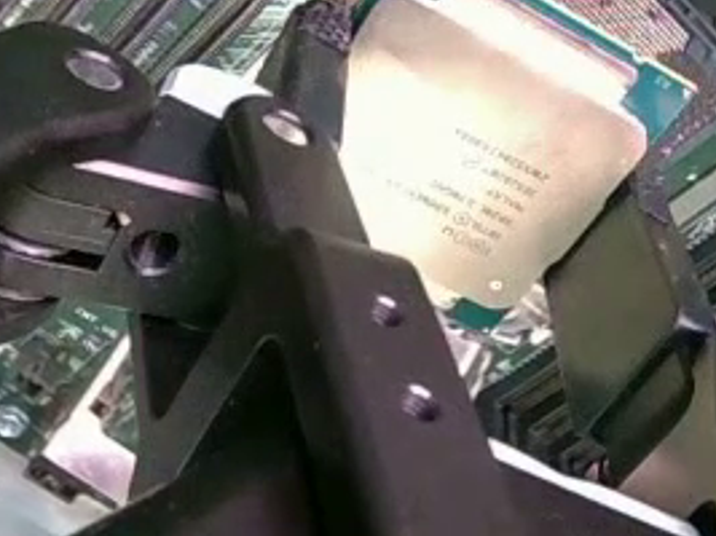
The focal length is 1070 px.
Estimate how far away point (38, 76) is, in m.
0.10
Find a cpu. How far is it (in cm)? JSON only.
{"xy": [486, 148], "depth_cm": 15.0}
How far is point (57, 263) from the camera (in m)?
0.10
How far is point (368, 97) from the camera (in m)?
0.14
